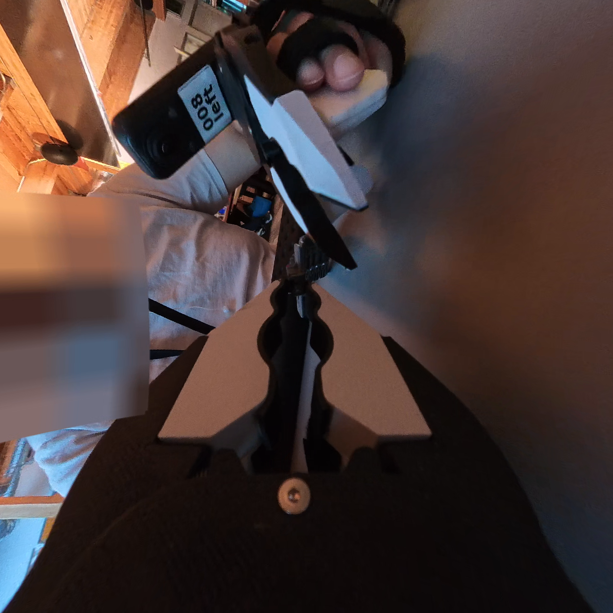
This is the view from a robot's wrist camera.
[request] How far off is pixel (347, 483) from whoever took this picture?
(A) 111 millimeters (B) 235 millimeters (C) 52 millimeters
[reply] (C) 52 millimeters
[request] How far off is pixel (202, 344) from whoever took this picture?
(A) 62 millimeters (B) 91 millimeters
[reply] (B) 91 millimeters
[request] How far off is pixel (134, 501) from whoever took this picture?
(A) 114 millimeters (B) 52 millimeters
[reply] (B) 52 millimeters
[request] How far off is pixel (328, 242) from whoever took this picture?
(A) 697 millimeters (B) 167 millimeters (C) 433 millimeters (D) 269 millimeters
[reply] (B) 167 millimeters
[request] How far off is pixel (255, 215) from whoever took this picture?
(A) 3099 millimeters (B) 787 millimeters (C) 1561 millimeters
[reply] (A) 3099 millimeters
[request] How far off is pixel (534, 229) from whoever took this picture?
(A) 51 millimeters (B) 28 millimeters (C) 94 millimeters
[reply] (C) 94 millimeters
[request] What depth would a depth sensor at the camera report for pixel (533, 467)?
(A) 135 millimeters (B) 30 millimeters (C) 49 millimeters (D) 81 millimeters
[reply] (D) 81 millimeters
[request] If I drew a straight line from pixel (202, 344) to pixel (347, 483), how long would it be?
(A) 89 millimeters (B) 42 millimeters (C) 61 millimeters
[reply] (C) 61 millimeters
